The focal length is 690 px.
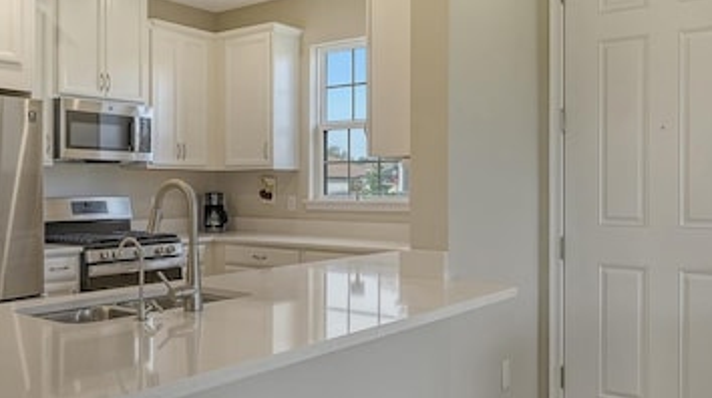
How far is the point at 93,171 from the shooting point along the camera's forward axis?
456cm

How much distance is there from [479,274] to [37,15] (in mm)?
2870

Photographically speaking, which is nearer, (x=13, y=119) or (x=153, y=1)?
(x=13, y=119)

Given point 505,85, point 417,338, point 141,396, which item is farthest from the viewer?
point 505,85

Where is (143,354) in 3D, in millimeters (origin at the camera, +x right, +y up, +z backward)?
(-433, -317, -1374)

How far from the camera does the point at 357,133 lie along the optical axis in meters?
4.87

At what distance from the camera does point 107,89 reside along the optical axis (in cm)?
420

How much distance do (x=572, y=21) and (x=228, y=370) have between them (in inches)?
105

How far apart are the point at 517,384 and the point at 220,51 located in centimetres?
321

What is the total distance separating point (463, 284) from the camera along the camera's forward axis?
7.92 ft

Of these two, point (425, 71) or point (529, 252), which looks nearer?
point (425, 71)

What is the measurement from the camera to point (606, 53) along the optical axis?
10.7 feet

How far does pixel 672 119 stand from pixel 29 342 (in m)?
2.75

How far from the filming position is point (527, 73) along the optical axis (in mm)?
3314

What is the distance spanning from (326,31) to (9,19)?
2122 millimetres

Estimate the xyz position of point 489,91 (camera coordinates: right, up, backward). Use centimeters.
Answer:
(56, 46, -295)

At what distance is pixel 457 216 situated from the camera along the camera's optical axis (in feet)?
8.88

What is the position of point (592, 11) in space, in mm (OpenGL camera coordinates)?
(1098, 881, -3276)

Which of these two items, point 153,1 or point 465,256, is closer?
point 465,256

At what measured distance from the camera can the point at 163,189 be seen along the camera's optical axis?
1823mm

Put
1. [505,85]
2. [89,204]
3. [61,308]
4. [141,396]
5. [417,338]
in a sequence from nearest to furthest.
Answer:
1. [141,396]
2. [61,308]
3. [417,338]
4. [505,85]
5. [89,204]

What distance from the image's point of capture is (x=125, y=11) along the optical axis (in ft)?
14.1

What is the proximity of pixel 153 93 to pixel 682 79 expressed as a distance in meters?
3.20
